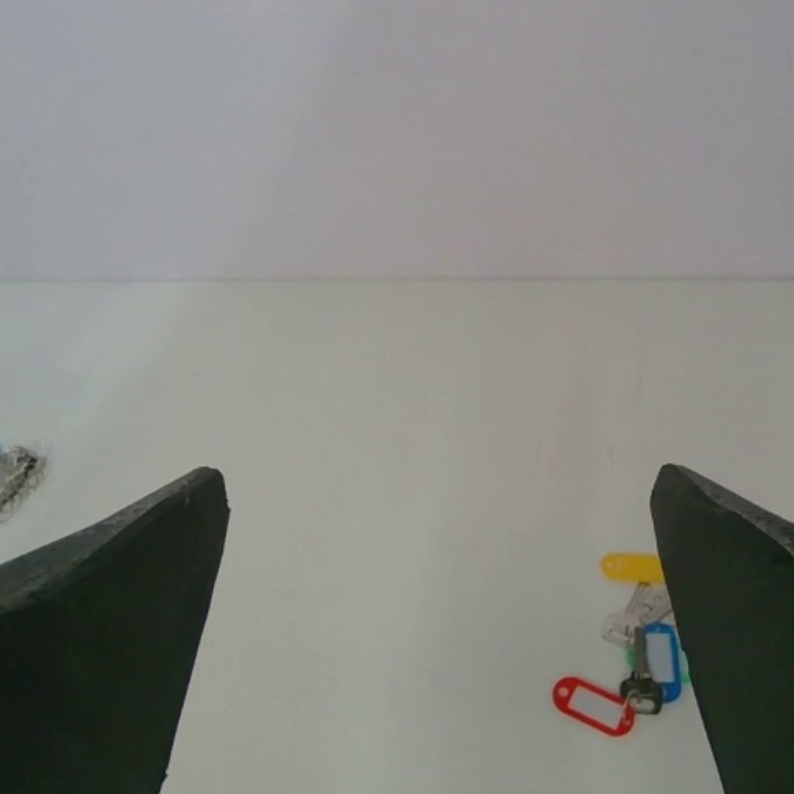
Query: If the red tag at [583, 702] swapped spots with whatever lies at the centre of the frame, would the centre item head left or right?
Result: Right
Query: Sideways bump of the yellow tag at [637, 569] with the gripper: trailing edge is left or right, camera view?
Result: Left
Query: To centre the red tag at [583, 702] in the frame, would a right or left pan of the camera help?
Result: Right
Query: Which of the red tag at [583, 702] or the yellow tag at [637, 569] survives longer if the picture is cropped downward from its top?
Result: The red tag
